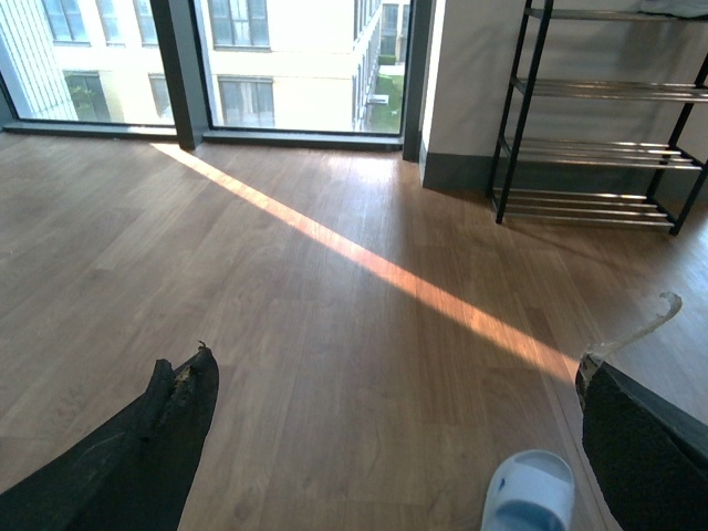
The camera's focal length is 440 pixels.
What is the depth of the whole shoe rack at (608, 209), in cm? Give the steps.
Actual size ~ 47.7 cm
Edge pixels: (505, 108), (680, 133)
Size in the image = sqrt((680 - 505)**2 + (133 - 108)**2) = 177 px
Depth = focal length * actual size / size in the image = 440 * 47.7 / 177 = 118.6 cm
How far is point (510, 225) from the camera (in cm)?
119.6
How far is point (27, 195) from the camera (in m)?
1.31
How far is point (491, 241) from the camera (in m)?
1.12
